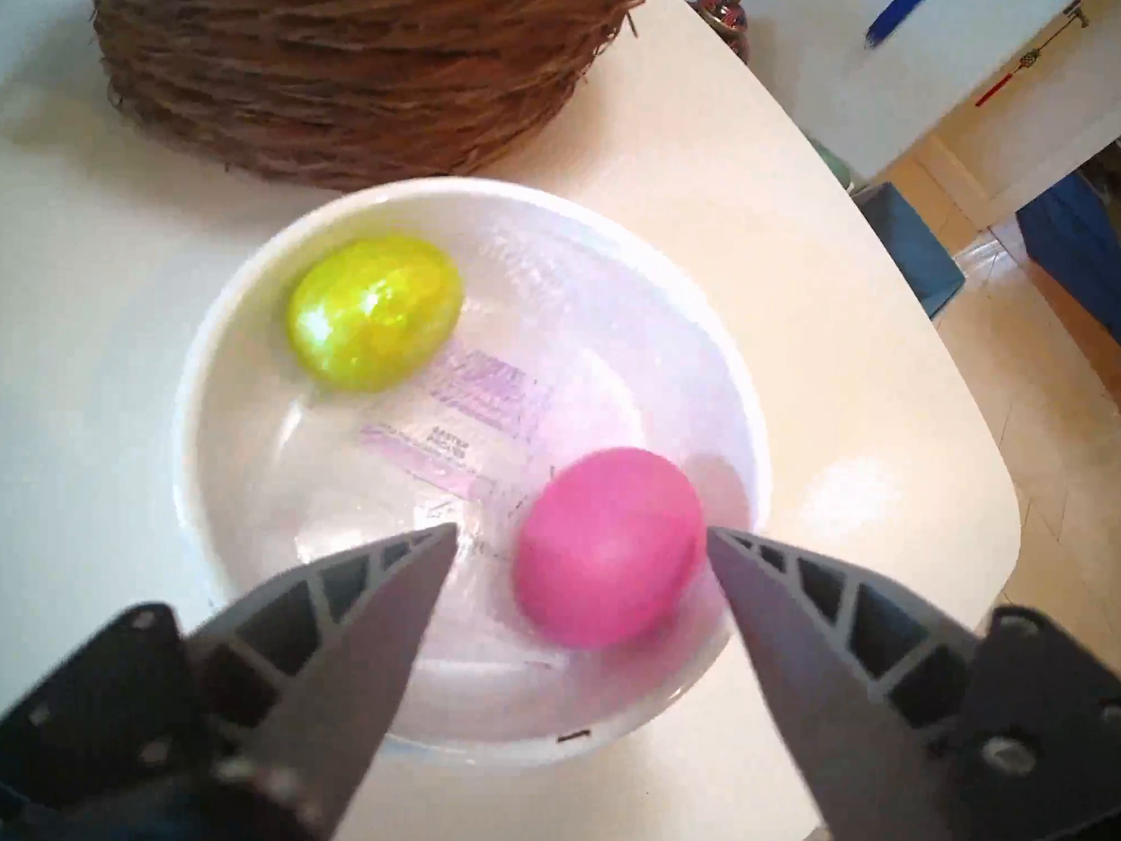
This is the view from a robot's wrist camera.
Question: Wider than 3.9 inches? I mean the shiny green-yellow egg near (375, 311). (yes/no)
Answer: no

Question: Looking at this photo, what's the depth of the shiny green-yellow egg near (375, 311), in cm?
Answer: 12.0 centimetres

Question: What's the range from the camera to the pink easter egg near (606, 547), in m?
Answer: 0.117 metres

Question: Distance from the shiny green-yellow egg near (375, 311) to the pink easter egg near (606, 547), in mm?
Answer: 73 millimetres

